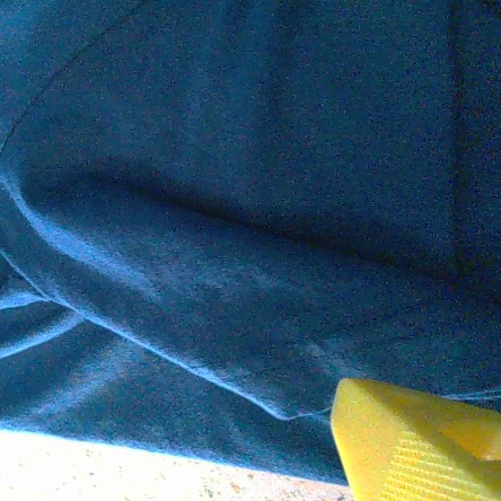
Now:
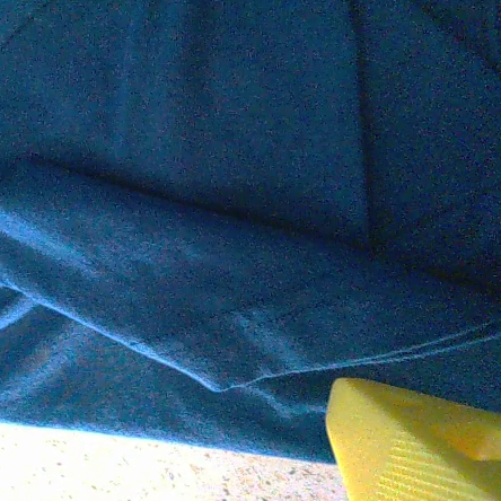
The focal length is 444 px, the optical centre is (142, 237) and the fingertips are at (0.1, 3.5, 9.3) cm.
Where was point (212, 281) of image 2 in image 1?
[284, 308]
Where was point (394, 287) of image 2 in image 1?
[487, 323]
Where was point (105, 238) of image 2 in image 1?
[170, 261]
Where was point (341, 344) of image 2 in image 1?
[424, 379]
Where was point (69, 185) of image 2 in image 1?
[131, 205]
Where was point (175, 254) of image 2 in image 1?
[246, 280]
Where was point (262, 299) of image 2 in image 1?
[338, 329]
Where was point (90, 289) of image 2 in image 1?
[150, 310]
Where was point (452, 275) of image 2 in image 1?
out of view
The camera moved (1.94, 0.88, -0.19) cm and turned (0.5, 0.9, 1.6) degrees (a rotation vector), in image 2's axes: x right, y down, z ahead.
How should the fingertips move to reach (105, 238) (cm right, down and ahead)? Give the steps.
Same point in image 1: (170, 261)
Lens distortion: small
Without the rotation = (170, 261) rotated by (-0.5, -0.9, -1.6) degrees = (164, 264)
Shift in x = 164 − 105 = 59 px
Pixels from centre = 164 − 142 = 22 px
Depth = (focal length × move right − pixels from centre × move ahead) ÷ shift = (444 × 1.94 − 22 × (-0.19)) ÷ 59 = (861.36 − (-4.18)) ÷ 59 = 865.54 ÷ 59 = 14.7 cm
Right of the camera = (x − centre x) × depth ÷ focal length = (105 − 142) × 14.7 ÷ 444 = -1.2 cm
Down from the camera = (y − centre y) × depth ÷ focal length = (238 − 237) × 14.7 ÷ 444 = 0.0 cm
From the fingertips = (right, down, depth) − fingertips = (-1.2, 0.0, 14.7) − (0.1, 3.5, 9.3) = (-1.3, -3.5, 5.4) cm
If I closed now, would that point be between the fingertips? no
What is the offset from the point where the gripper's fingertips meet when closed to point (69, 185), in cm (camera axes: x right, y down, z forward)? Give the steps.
Same point in image 1: (131, 205)
Lens distortion: small
Without the rotation = (131, 205) rotated by (-0.5, -0.9, -1.6) degrees = (123, 209)
Shift in x = 123 − 69 = 54 px
Pixels from centre = 123 − 142 = -19 px
Depth = (focal length × move right − pixels from centre × move ahead) ÷ shift = (444 × 1.94 − (-19) × (-0.19)) ÷ 54 = (861.36 − 3.61) ÷ 54 = 857.75 ÷ 54 = 15.9 cm
Right of the camera = (x − centre x) × depth ÷ focal length = (69 − 142) × 15.9 ÷ 444 = -2.6 cm
Down from the camera = (y − centre y) × depth ÷ focal length = (185 − 237) × 15.9 ÷ 444 = -1.9 cm
From the fingertips = (right, down, depth) − fingertips = (-2.6, -1.9, 15.9) − (0.1, 3.5, 9.3) = (-2.7, -5.4, 6.6) cm
If I closed now, would that point be between the fingertips? no
